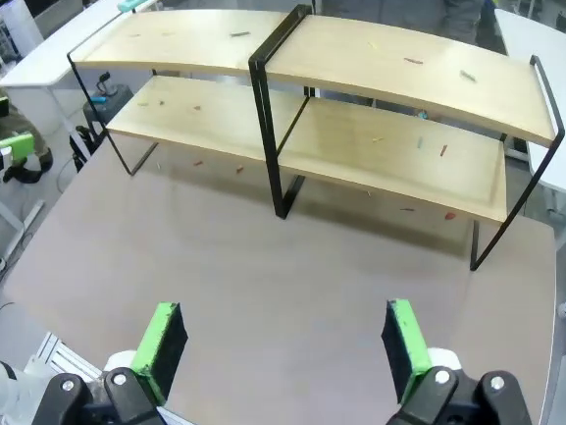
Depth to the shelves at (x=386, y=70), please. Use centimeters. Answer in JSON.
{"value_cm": 42}
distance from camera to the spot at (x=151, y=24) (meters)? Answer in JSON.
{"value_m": 0.59}
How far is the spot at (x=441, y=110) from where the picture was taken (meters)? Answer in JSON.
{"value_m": 0.38}
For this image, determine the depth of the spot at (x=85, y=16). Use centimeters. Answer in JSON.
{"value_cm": 162}
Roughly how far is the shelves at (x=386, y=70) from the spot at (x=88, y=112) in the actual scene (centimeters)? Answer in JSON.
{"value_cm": 192}
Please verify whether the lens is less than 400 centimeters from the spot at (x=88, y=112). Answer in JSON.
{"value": true}
